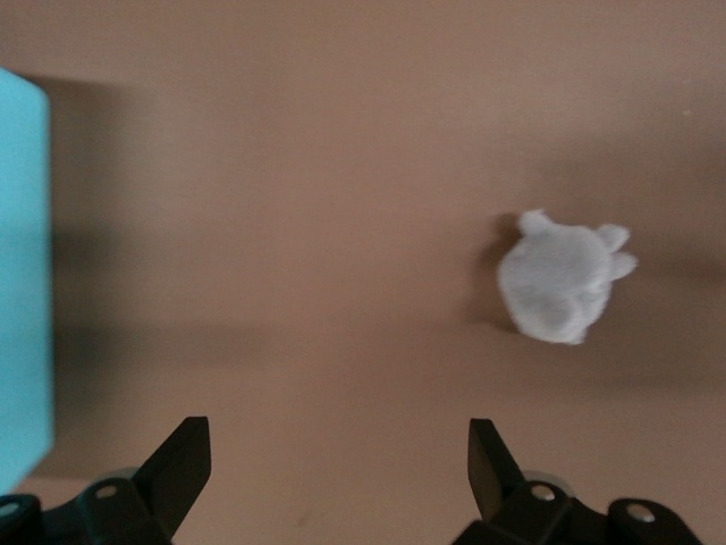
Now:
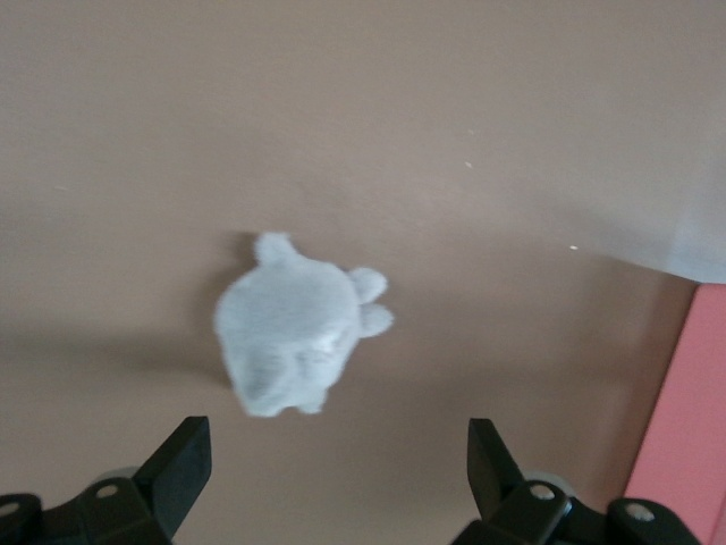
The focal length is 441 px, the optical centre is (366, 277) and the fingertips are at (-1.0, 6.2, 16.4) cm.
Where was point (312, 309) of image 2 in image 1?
[580, 263]
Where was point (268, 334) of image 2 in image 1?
[551, 285]
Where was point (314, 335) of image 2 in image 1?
[586, 281]
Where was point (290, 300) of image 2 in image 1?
[562, 258]
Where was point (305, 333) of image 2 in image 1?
[579, 281]
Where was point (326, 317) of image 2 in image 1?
[592, 267]
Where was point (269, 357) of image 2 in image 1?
[558, 301]
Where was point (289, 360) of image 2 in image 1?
[573, 301]
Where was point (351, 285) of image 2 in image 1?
[600, 240]
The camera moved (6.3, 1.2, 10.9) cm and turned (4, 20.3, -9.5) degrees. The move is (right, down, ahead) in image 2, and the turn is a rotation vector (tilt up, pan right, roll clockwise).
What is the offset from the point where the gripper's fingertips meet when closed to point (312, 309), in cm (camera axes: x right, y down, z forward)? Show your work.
In image 1: (580, 263)
Lens distortion: small
Without the rotation = (580, 263) rotated by (-4, -20.3, 9.5) degrees = (407, 314)
Disparity in x = 407 − 312 = 95 px
Pixels from centre = 407 − 366 = 41 px
Depth = (focal length × move right − pixels from centre × move ahead) ÷ disparity = (441 × 6.3 − 41 × 10.9) ÷ 95 = (2778.3 − 446.9) ÷ 95 = 2331.4 ÷ 95 = 24.5 cm
Right of the camera = (x − centre x) × depth ÷ focal length = (312 − 366) × 24.5 ÷ 441 = -3.0 cm
Down from the camera = (y − centre y) × depth ÷ focal length = (309 − 277) × 24.5 ÷ 441 = 1.8 cm
Offset = (right, down, depth) − fingertips = (-3.0, 1.8, 24.5) − (-1.0, 6.2, 16.4) = (-2.0, -4.4, 8.1) cm
If I closed now, would that point be between the fingertips? no
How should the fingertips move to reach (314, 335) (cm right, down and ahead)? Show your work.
In image 1: (586, 281)
Lens distortion: small
Without the rotation = (586, 281) rotated by (-4, -20.3, 9.5) degrees = (410, 331)
Disparity in x = 410 − 314 = 96 px
Pixels from centre = 410 − 366 = 44 px
Depth = (focal length × move right − pixels from centre × move ahead) ÷ disparity = (441 × 6.3 − 44 × 10.9) ÷ 96 = (2778.3 − 479.6) ÷ 96 = 2298.7 ÷ 96 = 23.9 cm
Right of the camera = (x − centre x) × depth ÷ focal length = (314 − 366) × 23.9 ÷ 441 = -2.8 cm
Down from the camera = (y − centre y) × depth ÷ focal length = (335 − 277) × 23.9 ÷ 441 = 3.1 cm
Offset = (right, down, depth) − fingertips = (-2.8, 3.1, 23.9) − (-1.0, 6.2, 16.4) = (-1.8, -3.1, 7.5) cm
If I closed now, would that point be between the fingertips? no
